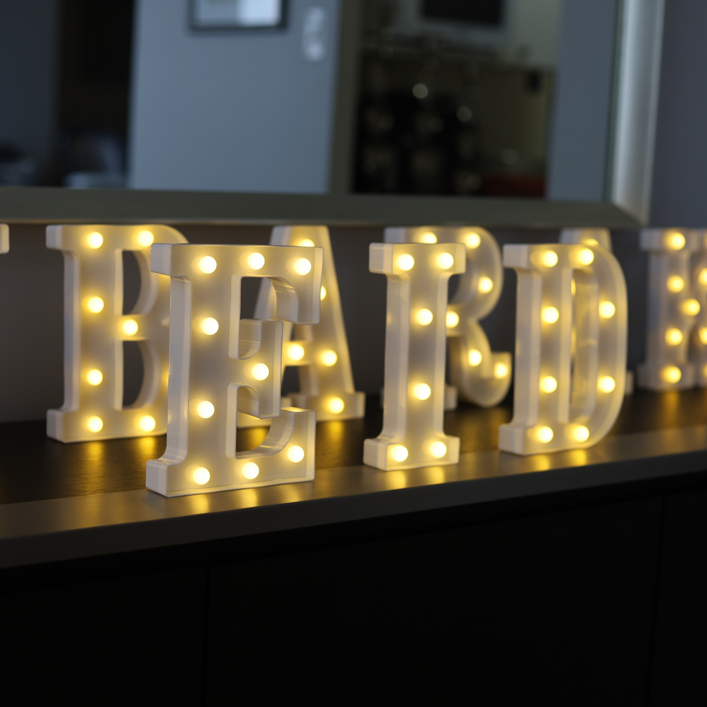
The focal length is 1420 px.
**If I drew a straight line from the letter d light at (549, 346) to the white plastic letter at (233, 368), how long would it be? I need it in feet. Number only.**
1.2

